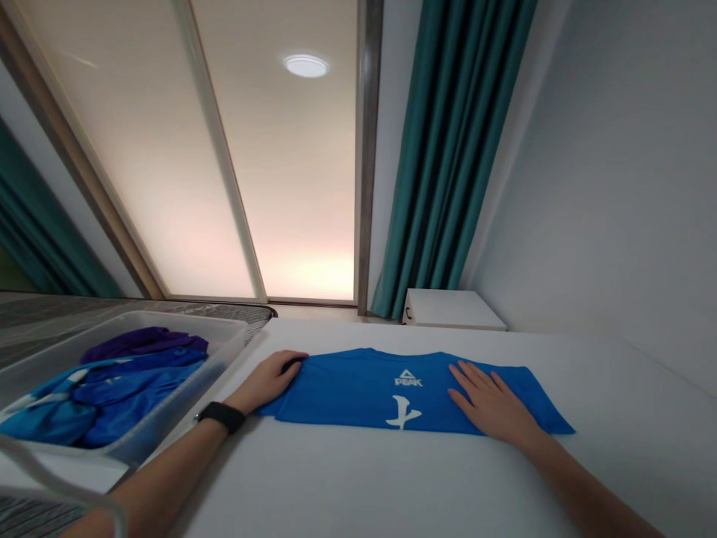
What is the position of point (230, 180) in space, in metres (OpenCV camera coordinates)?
(-0.753, -0.693, 1.428)

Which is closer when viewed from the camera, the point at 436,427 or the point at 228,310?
the point at 436,427

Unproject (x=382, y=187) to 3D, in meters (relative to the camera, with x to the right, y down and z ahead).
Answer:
(0.127, -0.572, 1.245)

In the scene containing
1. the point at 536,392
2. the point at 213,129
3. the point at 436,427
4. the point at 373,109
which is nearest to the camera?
the point at 436,427

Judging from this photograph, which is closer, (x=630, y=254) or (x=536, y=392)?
(x=536, y=392)

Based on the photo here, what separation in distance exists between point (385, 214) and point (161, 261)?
183.7 centimetres

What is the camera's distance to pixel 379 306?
1.647 meters

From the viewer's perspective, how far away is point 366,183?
1.279m

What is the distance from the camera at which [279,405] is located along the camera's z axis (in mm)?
381

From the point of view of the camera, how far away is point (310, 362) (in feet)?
1.568

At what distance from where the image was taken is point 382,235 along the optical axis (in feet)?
4.522

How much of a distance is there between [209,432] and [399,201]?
1238 mm

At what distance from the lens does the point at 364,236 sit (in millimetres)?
1475

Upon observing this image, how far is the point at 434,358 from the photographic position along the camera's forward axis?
0.491 meters

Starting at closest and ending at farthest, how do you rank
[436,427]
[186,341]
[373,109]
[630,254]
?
1. [436,427]
2. [186,341]
3. [630,254]
4. [373,109]

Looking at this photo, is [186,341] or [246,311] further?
[246,311]

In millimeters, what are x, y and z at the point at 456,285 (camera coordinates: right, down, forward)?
(622, 141, 1460)

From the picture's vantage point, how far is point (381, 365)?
472mm

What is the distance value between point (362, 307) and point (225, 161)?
58.86 inches

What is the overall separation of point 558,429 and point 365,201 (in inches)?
52.29

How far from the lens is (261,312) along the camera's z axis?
1017 millimetres

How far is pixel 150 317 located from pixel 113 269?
2062mm

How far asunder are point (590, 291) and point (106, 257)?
3090 millimetres
